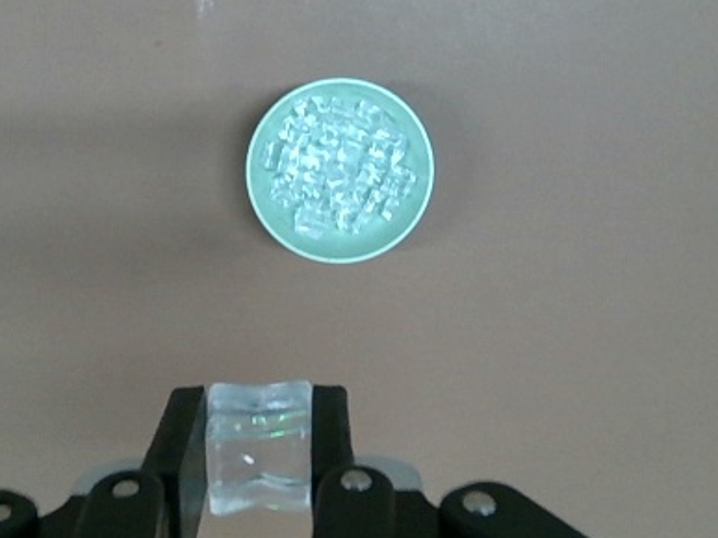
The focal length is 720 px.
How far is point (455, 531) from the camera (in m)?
0.106
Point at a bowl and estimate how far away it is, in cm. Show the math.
Pixel: (260, 162)
Opposite edges: (245, 171), (435, 171)
Size in the image = 435 - 245 = 190 px
True size ~ 13.7 cm
Distance = focal length * true size / size in the image = 720 * 13.7 / 190 = 51.9 cm
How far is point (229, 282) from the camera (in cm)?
58.3
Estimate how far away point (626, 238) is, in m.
0.576
